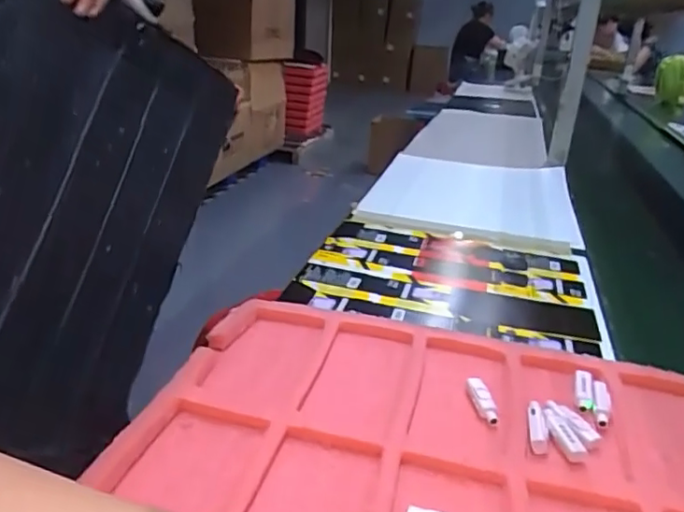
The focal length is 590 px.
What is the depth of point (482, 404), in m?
0.53
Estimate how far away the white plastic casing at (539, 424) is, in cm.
50.0
